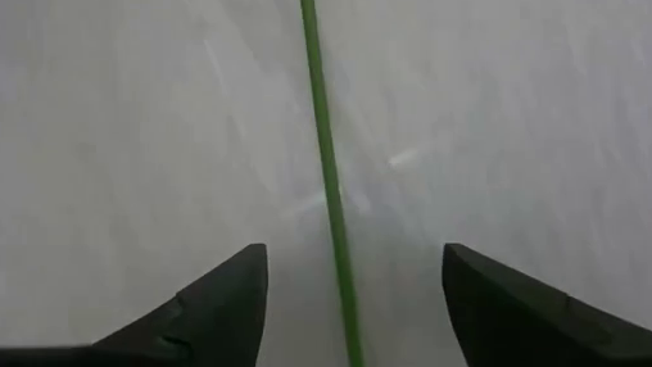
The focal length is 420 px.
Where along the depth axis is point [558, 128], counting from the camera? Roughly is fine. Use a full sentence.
In camera coordinates, point [558, 128] has a depth of 13 cm.
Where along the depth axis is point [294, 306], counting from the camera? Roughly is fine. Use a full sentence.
In camera coordinates, point [294, 306] has a depth of 12 cm.
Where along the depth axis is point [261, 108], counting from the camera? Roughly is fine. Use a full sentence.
In camera coordinates, point [261, 108] has a depth of 13 cm.
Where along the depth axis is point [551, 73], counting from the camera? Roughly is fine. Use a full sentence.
In camera coordinates, point [551, 73] has a depth of 13 cm.
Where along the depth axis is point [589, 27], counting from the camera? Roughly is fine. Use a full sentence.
In camera coordinates, point [589, 27] has a depth of 13 cm.
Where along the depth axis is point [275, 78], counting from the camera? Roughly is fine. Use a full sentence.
In camera coordinates, point [275, 78] has a depth of 13 cm.
